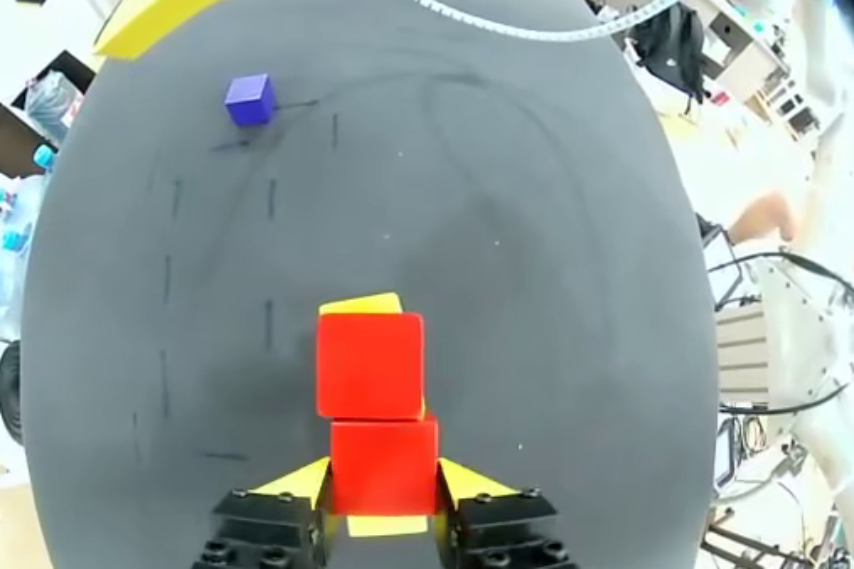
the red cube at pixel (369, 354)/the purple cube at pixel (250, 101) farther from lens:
purple cube
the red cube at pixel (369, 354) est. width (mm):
29
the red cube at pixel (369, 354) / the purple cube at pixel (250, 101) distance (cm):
23.4
